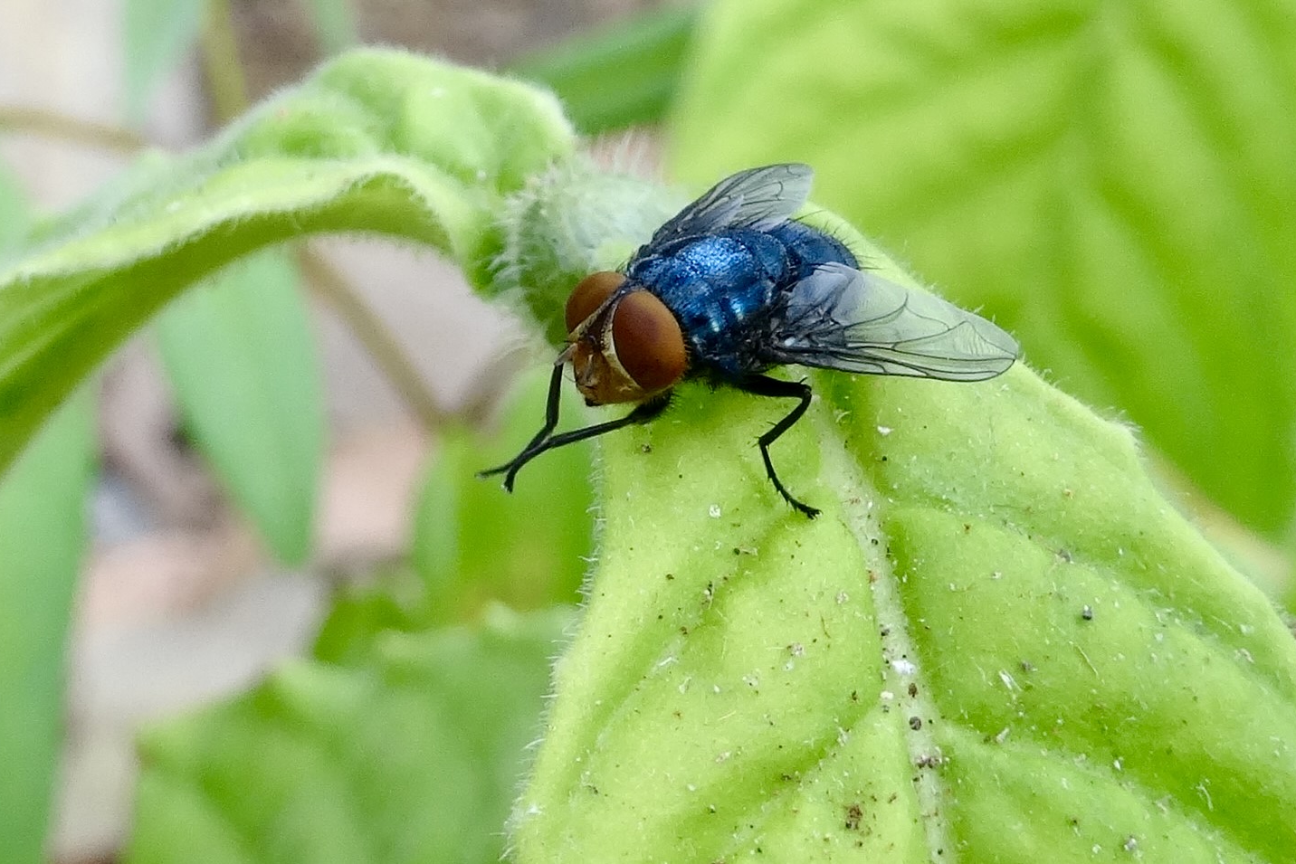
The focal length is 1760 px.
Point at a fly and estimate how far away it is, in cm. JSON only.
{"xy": [753, 317], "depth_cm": 4.2}
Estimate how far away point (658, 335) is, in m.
0.039
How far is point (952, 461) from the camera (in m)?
0.034
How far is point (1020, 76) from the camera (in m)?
0.060
